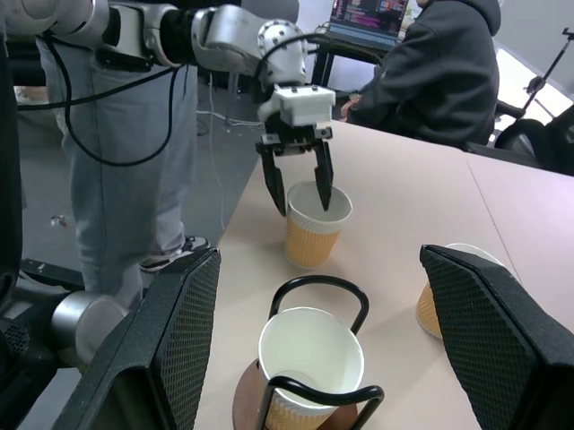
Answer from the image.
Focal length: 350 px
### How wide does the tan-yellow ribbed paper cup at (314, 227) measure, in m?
0.059 meters

